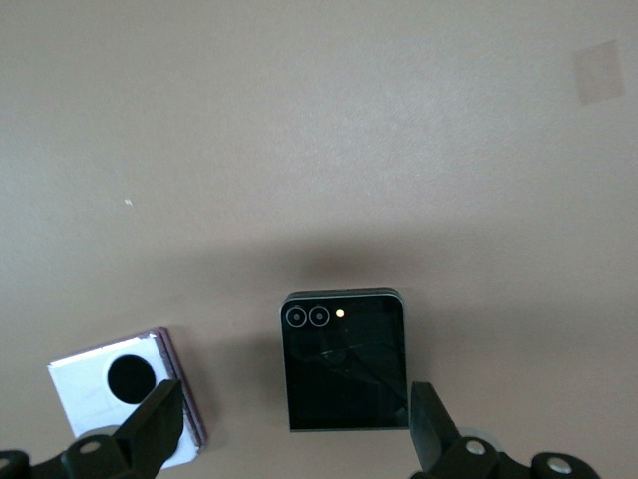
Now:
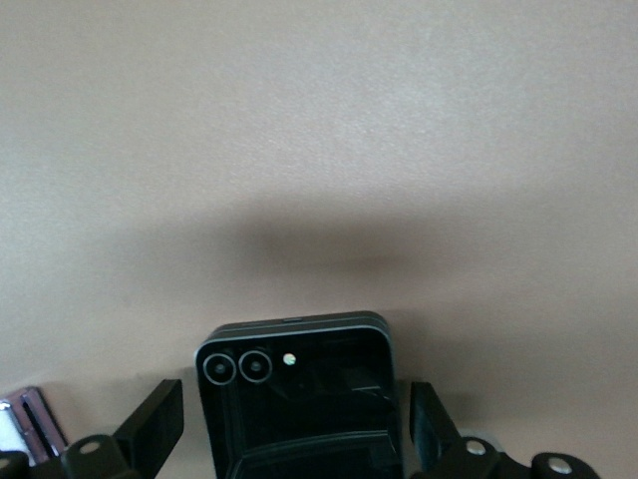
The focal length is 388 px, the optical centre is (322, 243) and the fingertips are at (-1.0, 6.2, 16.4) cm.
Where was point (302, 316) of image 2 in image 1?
[347, 289]
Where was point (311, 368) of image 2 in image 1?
[354, 319]
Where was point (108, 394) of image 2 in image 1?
[212, 335]
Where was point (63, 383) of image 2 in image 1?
[183, 326]
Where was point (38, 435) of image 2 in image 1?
[168, 358]
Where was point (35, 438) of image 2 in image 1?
[167, 359]
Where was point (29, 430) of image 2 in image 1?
[165, 353]
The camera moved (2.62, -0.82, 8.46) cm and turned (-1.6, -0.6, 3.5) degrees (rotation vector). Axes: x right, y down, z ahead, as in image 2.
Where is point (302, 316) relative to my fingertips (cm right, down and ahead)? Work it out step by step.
Same point in image 1: (347, 289)
Lens distortion: small
Corrected for the turn = (347, 289) rotated by (1.6, 0.6, -3.5) degrees = (353, 276)
Shift in x = 353 − 302 = 51 px
Pixels from centre = 353 − 322 = 31 px
Depth = (focal length × move right − pixels from centre × move ahead) / shift = (388 × 2.62 − 31 × 8.46) / 51 = (1016.56 − 262.26) / 51 = 754.3 / 51 = 14.8 cm
Right of the camera = (x − centre x) × depth / focal length = (302 − 322) × 14.8 / 388 = -0.8 cm
Down from the camera = (y − centre y) × depth / focal length = (316 − 243) × 14.8 / 388 = 2.8 cm
Offset = (right, down, depth) − fingertips = (-0.8, 2.8, 14.8) − (-1.0, 6.2, 16.4) = (0.2, -3.4, -1.6) cm
Between the fingers? no
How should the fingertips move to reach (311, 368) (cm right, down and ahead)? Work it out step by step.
Same point in image 1: (354, 319)
Lens distortion: small
Corrected for the turn = (354, 319) rotated by (1.6, 0.6, -3.5) degrees = (362, 306)
Shift in y = 306 − 368 = -62 px
Pixels from centre = 306 − 243 = 63 px
Depth = (focal length × move down − pixels from centre × move ahead) / shift = (388 × (-0.82) − 63 × 8.46) / (-62) = (-318.16 − 532.98) / (-62) = -851.14 / (-62) = 13.7 cm
Right of the camera = (x − centre x) × depth / focal length = (311 − 322) × 13.7 / 388 = -0.4 cm
Down from the camera = (y − centre y) × depth / focal length = (368 − 243) × 13.7 / 388 = 4.4 cm
Offset = (right, down, depth) − fingertips = (-0.4, 4.4, 13.7) − (-1.0, 6.2, 16.4) = (0.6, -1.8, -2.7) cm
Between the fingers? no
